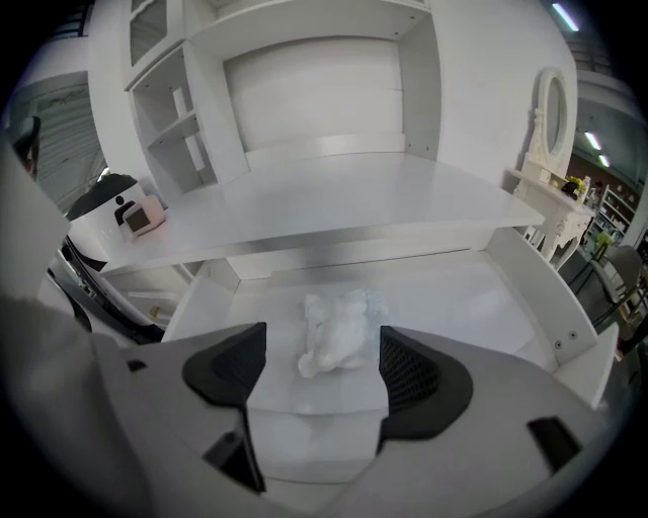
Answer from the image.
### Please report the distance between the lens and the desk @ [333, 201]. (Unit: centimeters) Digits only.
17.4

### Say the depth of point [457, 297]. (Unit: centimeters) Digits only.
18.3

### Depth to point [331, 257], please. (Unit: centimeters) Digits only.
24.2

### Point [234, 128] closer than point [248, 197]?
no

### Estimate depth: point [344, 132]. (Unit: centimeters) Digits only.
52.7

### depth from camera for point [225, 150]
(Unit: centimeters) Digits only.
39.7

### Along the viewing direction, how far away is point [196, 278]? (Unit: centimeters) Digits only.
17.3

